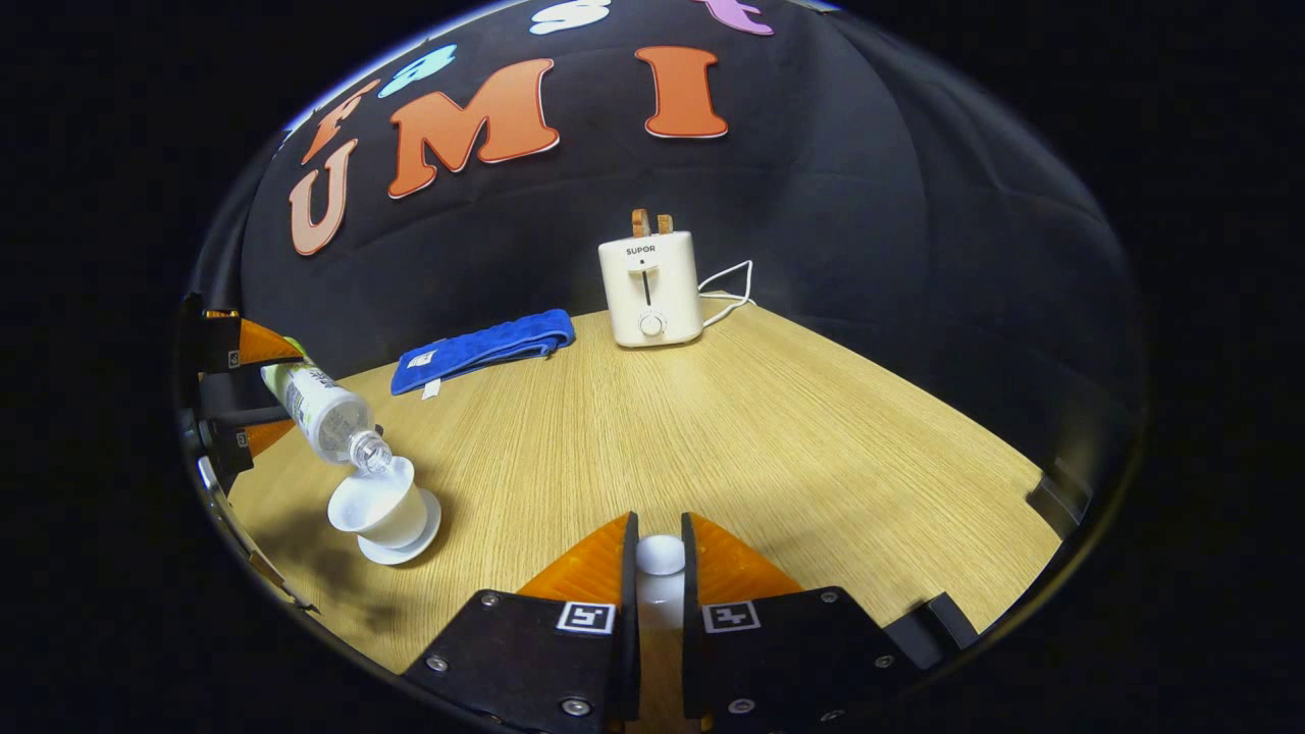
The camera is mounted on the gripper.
<question>If the two objects were slid sideways until they lined up along the camera's line of sight, which would be blocked from view, the teacup lid or the toaster? Answer in JSON.</question>
<answer>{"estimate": "the toaster"}</answer>
<question>Trimming the picture strip by strip from its bottom, does the toaster survive longer than the teacup lid? Answer in JSON.</question>
<answer>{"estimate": "yes"}</answer>
